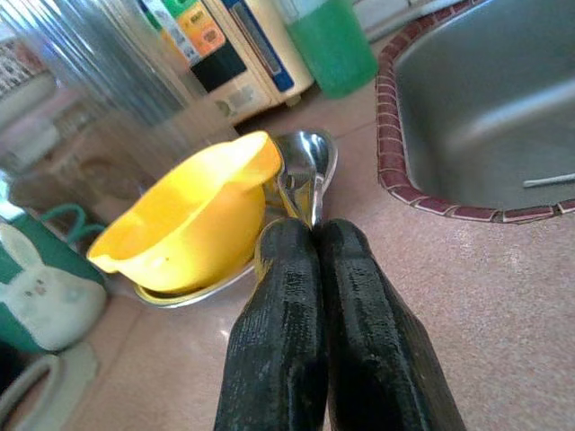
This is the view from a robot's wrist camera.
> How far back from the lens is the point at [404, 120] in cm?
29.0
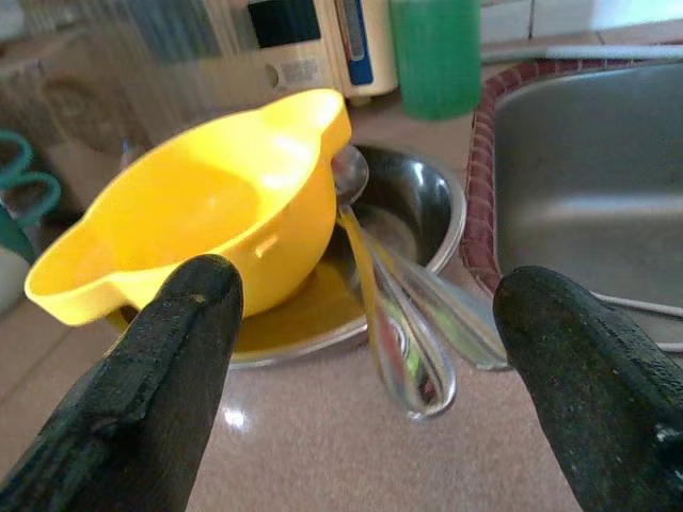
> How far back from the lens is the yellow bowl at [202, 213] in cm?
21.6
